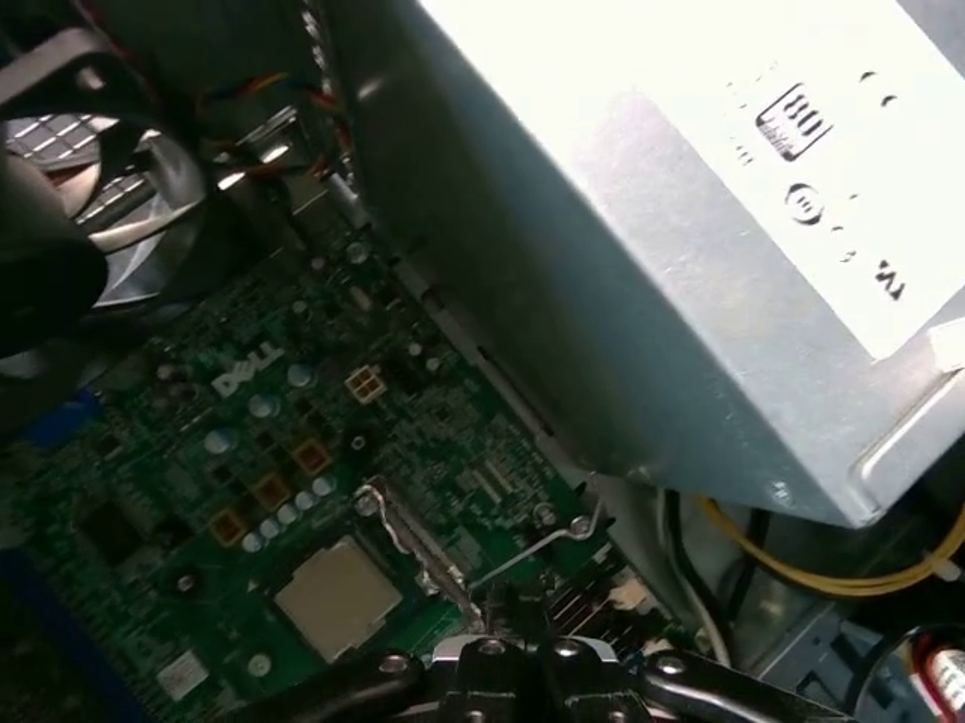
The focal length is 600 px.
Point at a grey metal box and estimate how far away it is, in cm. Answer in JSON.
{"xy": [575, 210], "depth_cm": 9.2}
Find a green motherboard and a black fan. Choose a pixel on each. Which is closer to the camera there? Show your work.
Green motherboard: pixel (208, 523), depth ~ 20.8 cm
Black fan: pixel (88, 264), depth ~ 12.3 cm
Compare the depths: 12.3 < 20.8
Closer: black fan
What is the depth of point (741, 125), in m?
0.090
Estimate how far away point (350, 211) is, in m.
0.229
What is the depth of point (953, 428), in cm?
8.8
